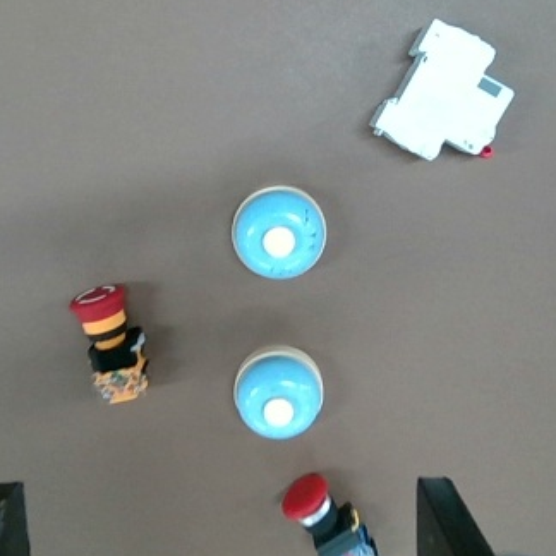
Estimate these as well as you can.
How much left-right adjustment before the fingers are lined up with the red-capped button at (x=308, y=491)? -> Right: 4.5 cm
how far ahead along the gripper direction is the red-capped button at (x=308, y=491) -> 29.9 cm
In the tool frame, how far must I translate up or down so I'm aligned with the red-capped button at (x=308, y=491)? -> Down: 15.1 cm
